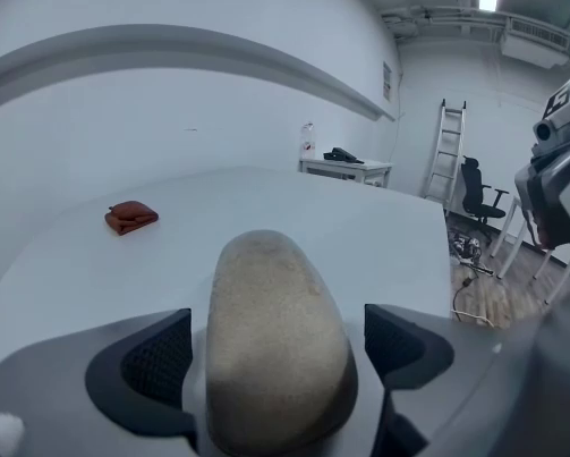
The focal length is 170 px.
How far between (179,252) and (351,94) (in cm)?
192.7

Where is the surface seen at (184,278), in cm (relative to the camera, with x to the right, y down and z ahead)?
(-11.1, 5.5, 16.9)

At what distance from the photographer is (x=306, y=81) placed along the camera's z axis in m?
1.044

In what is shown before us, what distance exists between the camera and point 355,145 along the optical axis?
5.687 feet

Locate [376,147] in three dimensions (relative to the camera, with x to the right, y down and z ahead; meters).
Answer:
(1.295, -1.150, 2.126)

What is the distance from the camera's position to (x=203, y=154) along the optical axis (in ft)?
2.636

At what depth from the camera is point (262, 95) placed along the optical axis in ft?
2.928

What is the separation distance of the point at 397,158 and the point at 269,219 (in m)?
3.050

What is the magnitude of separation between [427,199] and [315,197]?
2.935 metres

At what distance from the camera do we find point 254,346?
0.064 metres

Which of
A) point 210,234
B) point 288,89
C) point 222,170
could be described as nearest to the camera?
point 210,234

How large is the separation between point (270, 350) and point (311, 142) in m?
1.397

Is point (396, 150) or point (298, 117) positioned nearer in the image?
point (298, 117)

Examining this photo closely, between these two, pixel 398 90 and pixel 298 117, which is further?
pixel 398 90

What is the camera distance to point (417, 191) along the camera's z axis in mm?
2358

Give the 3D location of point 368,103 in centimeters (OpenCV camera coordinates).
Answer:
(92.7, -140.2, 155.2)

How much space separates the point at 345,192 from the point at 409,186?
9.191 ft

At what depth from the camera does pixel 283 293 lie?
0.287ft

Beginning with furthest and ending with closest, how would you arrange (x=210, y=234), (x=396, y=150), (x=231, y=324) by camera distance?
(x=396, y=150)
(x=210, y=234)
(x=231, y=324)

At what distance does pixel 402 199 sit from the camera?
0.422m

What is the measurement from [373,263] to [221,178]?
63.2cm

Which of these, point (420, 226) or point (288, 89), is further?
point (288, 89)

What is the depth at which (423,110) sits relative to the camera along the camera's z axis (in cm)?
186.2
